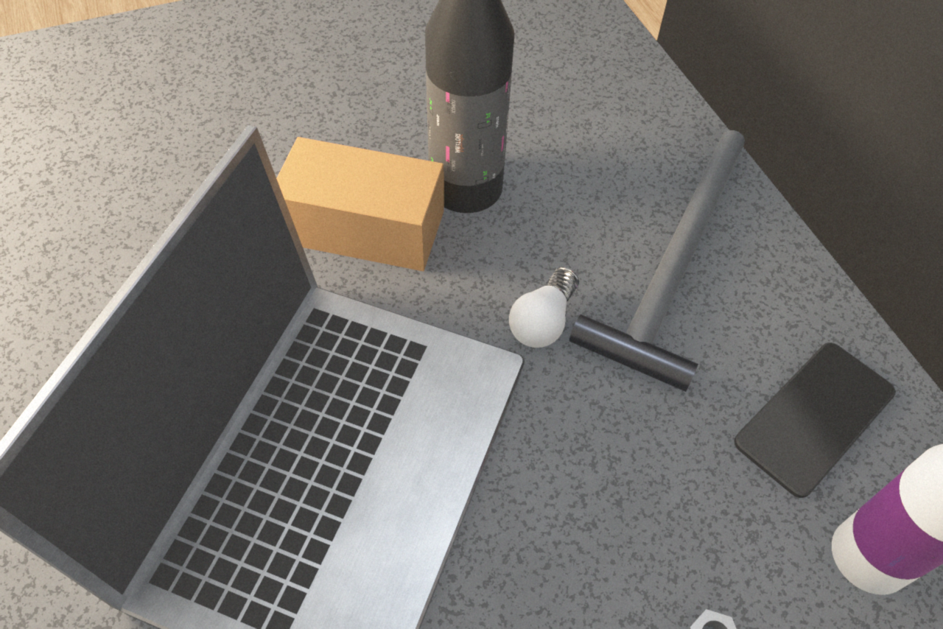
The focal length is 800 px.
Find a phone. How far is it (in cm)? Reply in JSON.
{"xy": [814, 419], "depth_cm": 68.1}
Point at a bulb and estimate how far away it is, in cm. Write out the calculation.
Pixel: (543, 310)
Edges: (519, 297), (564, 313)
Span in pixels = √((564 - 519)² + (313 - 297)²) = 48 px
Actual span ≈ 4.1 cm
Distance from the camera = focal length · actual span / span in pixels = 800 · 4.1 / 48 = 68.3 cm
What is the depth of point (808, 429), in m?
0.675
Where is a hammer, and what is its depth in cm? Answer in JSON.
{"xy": [664, 284], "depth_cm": 73.6}
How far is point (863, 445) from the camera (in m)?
0.677
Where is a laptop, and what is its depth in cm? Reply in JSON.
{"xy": [253, 434], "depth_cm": 65.8}
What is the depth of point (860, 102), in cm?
99.1
